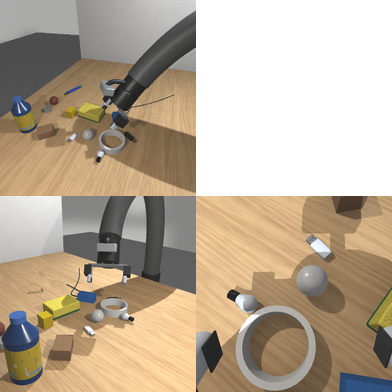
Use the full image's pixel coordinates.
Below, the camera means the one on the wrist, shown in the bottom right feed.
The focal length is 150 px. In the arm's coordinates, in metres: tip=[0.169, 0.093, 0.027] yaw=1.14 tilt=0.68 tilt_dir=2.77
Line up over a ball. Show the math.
Ball: pixel (312, 280)
Spot straight below the gripper: (300, 336)
Gap right in the picture ~ 0.015 m
Gap up in the picture ~ 0.062 m
Picture right, in the arm's axes = (cos(yaw), sin(yaw)) = (cos(1.14), sin(1.14)) = (0.418, 0.909)
Picture up, in the arm's axes = (-sin(yaw), cos(yaw)) = (-0.909, 0.418)
Move = gap right * picture right + gap up * picture up = 0.015 * (0.418, 0.909) + 0.062 * (-0.909, 0.418) = (-0.050, 0.040) m
New position = tip + move = (0.169, 0.093) + (-0.050, 0.040) = (0.119, 0.133) m
Distance to move = sqrt((-0.050)**2 + 0.040**2) = 0.064 m
Lined up before moving (within 0.02 m)? 0.064 >= 0.02, so no
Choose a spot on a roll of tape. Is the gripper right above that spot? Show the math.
Roll of tape: pixel (248, 360)
Spot straight below the gripper: (300, 336)
Gap right in the picture ~ -0.063 m
Gap up in the picture ~ -0.026 m
Picture right, in the arm's axes = (cos(yaw), sin(yaw)) = (cos(1.14), sin(1.14)) = (0.418, 0.909)
Picture up, in the arm's axes = (-sin(yaw), cos(yaw)) = (-0.909, 0.418)
Move = gap right * picture right + gap up * picture up = -0.063 * (0.418, 0.909) + (-0.026) * (-0.909, 0.418) = (-0.003, -0.068) m
New position = tip + move = (0.169, 0.093) + (-0.003, -0.068) = (0.166, 0.025) m
Distance to move = sqrt((-0.003)**2 + (-0.068)**2) = 0.068 m
Lined up (within 0.02 m)? 0.068 >= 0.02, so no
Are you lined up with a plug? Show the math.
Plug: pixel (319, 247)
Spot straight below the gripper: (300, 336)
Gap right in the picture ~ 0.030 m
Gap up in the picture ~ 0.123 m
Picture right, in the arm's axes = (cos(yaw), sin(yaw)) = (cos(1.14), sin(1.14)) = (0.418, 0.909)
Picture up, in the arm's axes = (-sin(yaw), cos(yaw)) = (-0.909, 0.418)
Move = gap right * picture right + gap up * picture up = 0.030 * (0.418, 0.909) + 0.123 * (-0.909, 0.418) = (-0.099, 0.079) m
New position = tip + move = (0.169, 0.093) + (-0.099, 0.079) = (0.070, 0.172) m
Distance to move = sqrt((-0.099)**2 + 0.079**2) = 0.127 m
Lined up (within 0.02 m)? 0.127 >= 0.02, so no
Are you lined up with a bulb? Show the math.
Bulb: pixel (243, 301)
Spot straight below the gripper: (300, 336)
Gap right in the picture ~ -0.068 m
Gap up in the picture ~ 0.043 m
Picture right, in the arm's axes = (cos(yaw), sin(yaw)) = (cos(1.14), sin(1.14)) = (0.418, 0.909)
Picture up, in the arm's axes = (-sin(yaw), cos(yaw)) = (-0.909, 0.418)
Move = gap right * picture right + gap up * picture up = -0.068 * (0.418, 0.909) + 0.043 * (-0.909, 0.418) = (-0.068, -0.044) m
New position = tip + move = (0.169, 0.093) + (-0.068, -0.044) = (0.101, 0.049) m
Distance to move = sqrt((-0.068)**2 + (-0.044)**2) = 0.081 m
Lined up (within 0.02 m)? 0.081 >= 0.02, so no
